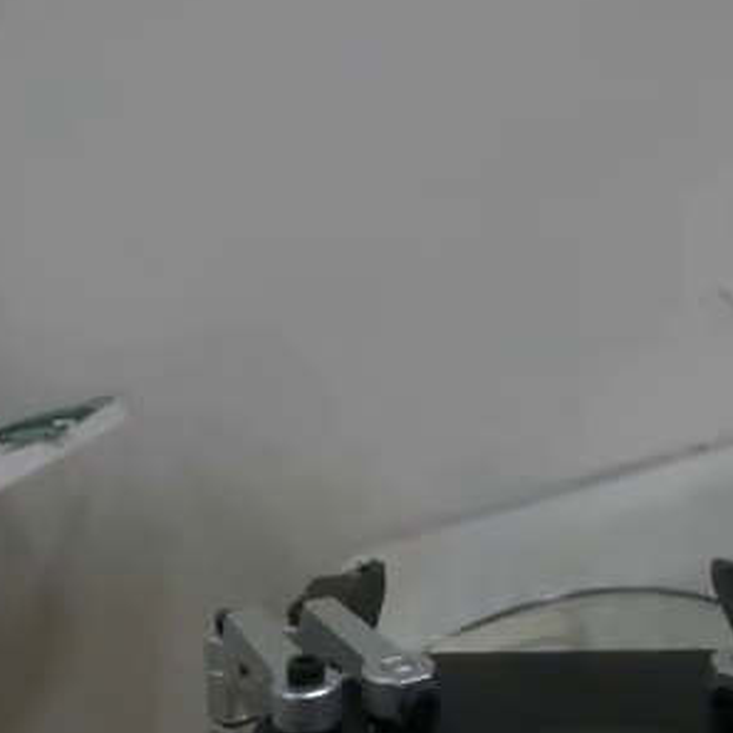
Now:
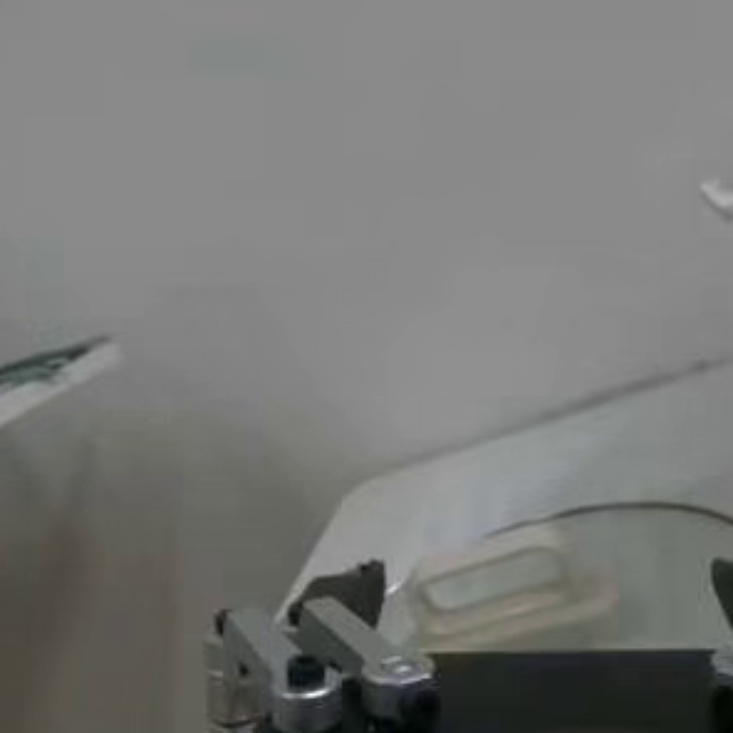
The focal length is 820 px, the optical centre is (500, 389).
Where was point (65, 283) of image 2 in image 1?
[71, 340]
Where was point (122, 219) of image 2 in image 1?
[133, 279]
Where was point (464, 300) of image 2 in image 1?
[469, 373]
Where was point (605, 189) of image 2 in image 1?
[613, 269]
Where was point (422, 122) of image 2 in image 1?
[435, 198]
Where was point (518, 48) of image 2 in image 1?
[533, 131]
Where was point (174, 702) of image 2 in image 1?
out of view
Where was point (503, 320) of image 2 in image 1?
[508, 394]
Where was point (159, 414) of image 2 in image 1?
[157, 475]
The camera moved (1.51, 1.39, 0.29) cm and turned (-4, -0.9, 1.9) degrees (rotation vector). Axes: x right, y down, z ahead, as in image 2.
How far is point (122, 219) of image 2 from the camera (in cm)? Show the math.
In image 1: (133, 279)
Lens distortion: small
Corrected for the turn = (133, 279) rotated by (4, 0.9, -1.9) degrees = (140, 233)
Parallax in x = 140 − 122 = 18 px
Pixels from centre = 140 − 500 = -360 px
Depth = (focal length × move right − pixels from centre × move ahead) ÷ parallax = (820 × 1.51 − (-360) × 0.29) ÷ 18 = (1238.2 − (-104.4)) ÷ 18 = 1342.6 ÷ 18 = 74.6 cm
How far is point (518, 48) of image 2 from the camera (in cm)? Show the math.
In image 1: (533, 131)
Lens distortion: small
Corrected for the turn = (533, 131) rotated by (4, 0.9, -1.9) degrees = (537, 65)
Parallax in x = 537 − 518 = 19 px
Pixels from centre = 537 − 500 = 37 px
Depth = (focal length × move right − pixels from centre × move ahead) ÷ parallax = (820 × 1.51 − 37 × 0.29) ÷ 19 = (1238.2 − 10.73) ÷ 19 = 1227.47 ÷ 19 = 64.6 cm
